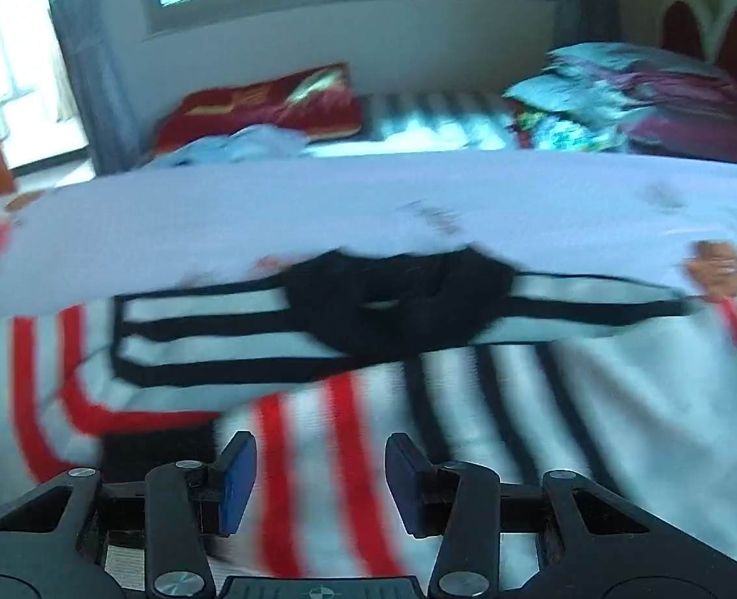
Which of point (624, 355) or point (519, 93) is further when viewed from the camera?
point (519, 93)

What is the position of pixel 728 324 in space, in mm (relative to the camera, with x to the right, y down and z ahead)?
(228, 11, 242)

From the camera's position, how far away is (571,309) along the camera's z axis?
0.284m

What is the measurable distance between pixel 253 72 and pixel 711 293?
1.726 metres

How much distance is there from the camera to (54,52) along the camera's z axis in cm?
148.4

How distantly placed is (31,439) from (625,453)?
0.318m

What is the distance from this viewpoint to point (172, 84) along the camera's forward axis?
1.643m

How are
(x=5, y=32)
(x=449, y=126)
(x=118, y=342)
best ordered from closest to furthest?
(x=118, y=342) → (x=449, y=126) → (x=5, y=32)

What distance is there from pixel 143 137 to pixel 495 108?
4.476 feet

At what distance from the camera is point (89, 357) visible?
273 mm

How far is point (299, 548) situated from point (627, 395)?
17.3 cm

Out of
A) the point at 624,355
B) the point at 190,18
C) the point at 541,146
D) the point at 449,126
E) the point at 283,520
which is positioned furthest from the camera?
the point at 190,18

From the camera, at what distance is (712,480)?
0.573ft

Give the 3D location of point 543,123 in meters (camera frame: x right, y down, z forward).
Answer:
(0.461, -0.457, 1.140)

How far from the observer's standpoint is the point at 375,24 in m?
1.553

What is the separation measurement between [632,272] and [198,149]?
744 mm

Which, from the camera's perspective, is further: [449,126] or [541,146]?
[449,126]

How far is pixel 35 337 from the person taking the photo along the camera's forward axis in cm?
27.6

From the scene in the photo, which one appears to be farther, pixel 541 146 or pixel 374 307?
pixel 541 146

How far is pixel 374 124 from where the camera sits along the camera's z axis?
4.650 feet

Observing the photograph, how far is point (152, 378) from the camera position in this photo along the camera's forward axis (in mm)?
263

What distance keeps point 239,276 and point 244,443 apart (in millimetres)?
241

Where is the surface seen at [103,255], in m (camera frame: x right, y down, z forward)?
(-0.233, -0.042, 0.381)
